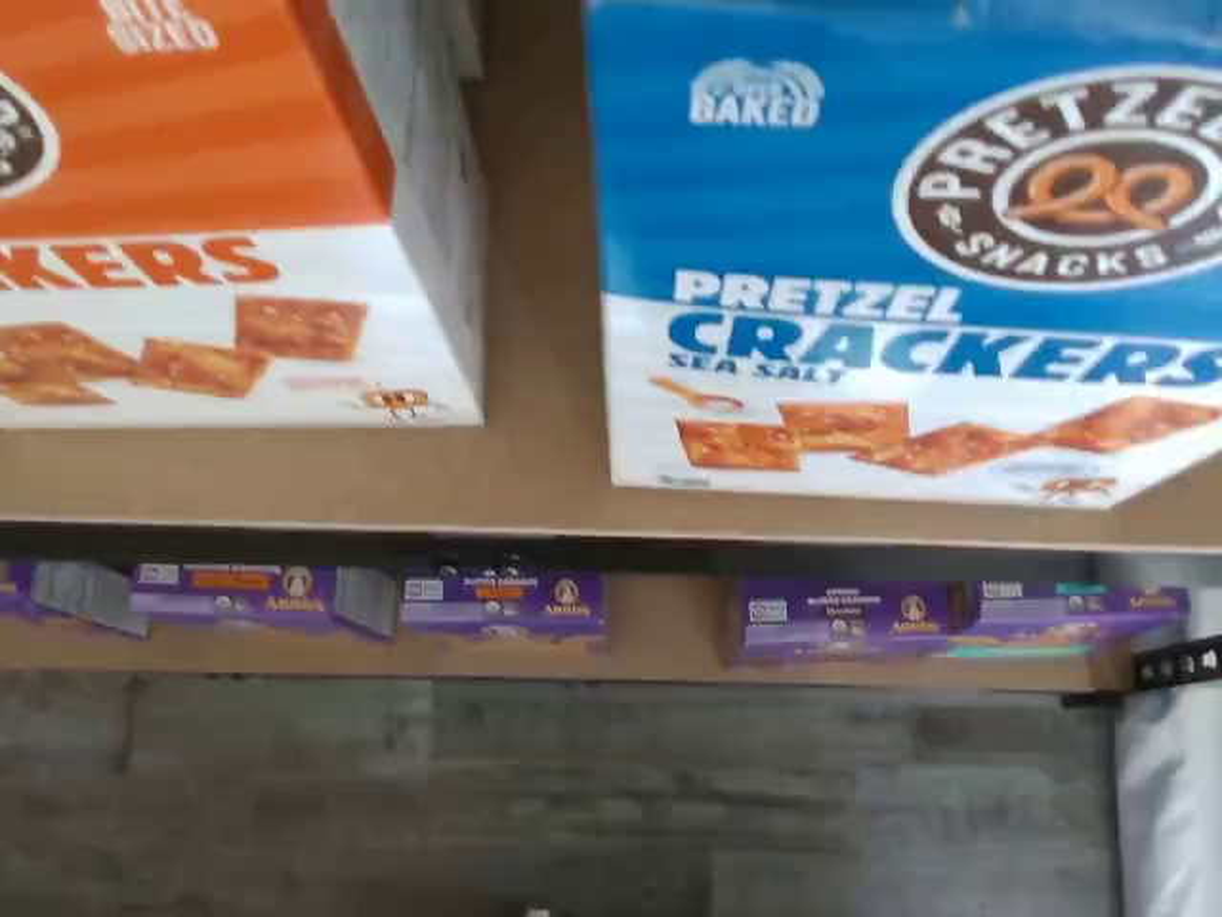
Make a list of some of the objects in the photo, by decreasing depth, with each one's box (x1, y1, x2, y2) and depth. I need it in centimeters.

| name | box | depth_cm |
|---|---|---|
| purple cracker box | [0, 560, 147, 638] | 83.9 |
| purple cracker box | [132, 564, 397, 638] | 77.7 |
| purple cracker box | [401, 567, 605, 650] | 77.6 |
| purple cracker box | [947, 581, 1190, 657] | 76.4 |
| purple cracker box | [729, 577, 959, 665] | 75.8 |
| orange crackers box | [0, 0, 485, 426] | 20.2 |
| blue pretzel crackers box | [586, 0, 1222, 508] | 17.9 |

